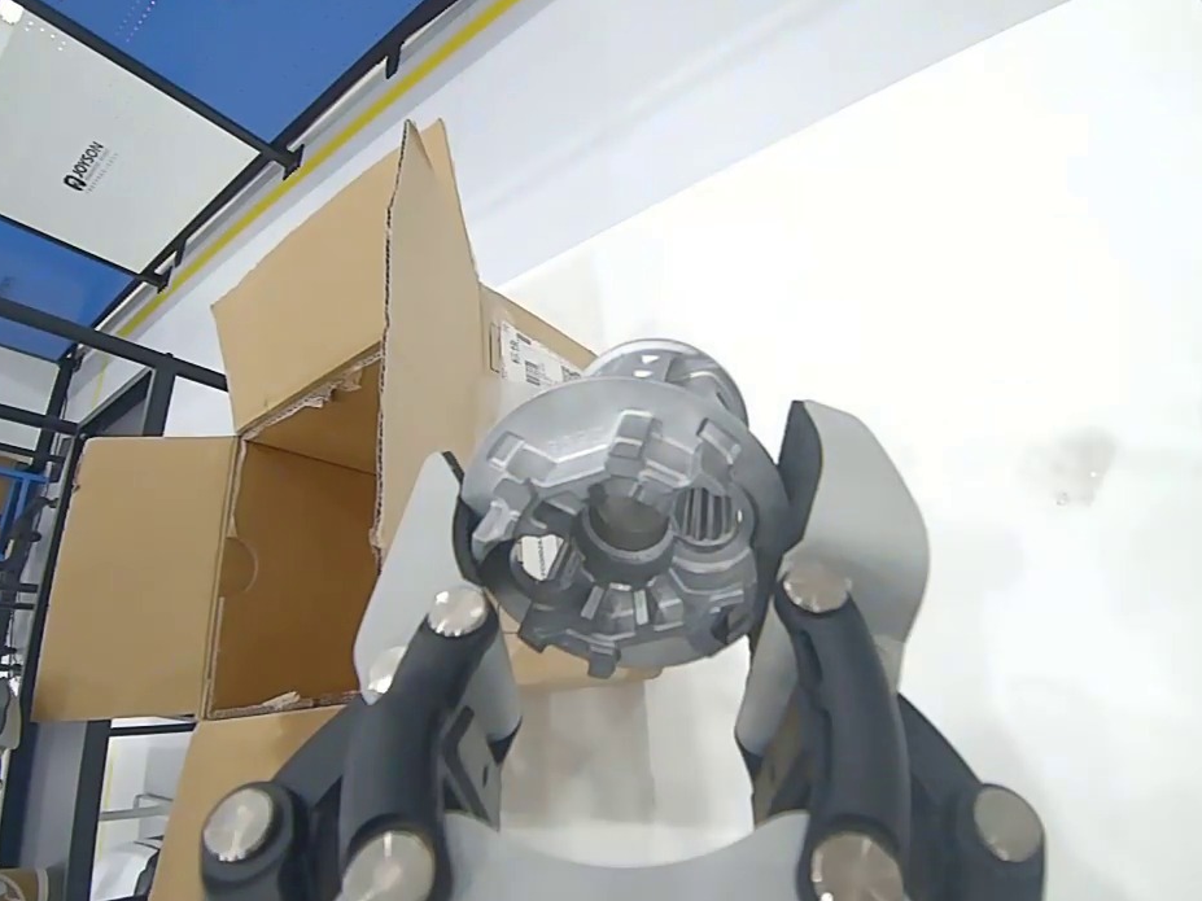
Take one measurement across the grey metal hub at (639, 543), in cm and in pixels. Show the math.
Actual span: about 5.4 cm
Edge pixels: (562, 383), (695, 659)
Apparent span = sqrt((695 - 562)^2 + (659 - 383)^2) = 306 px
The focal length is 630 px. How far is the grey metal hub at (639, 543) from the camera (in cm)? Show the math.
Depth = focal length * actual span / apparent span = 630 * 5.4 / 306 = 11.1 cm
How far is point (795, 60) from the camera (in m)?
1.35
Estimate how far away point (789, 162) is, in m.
0.47
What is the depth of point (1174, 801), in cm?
26.8
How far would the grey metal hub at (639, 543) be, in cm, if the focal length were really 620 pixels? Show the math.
Depth = focal length * actual span / apparent span = 620 * 5.4 / 306 = 10.9 cm
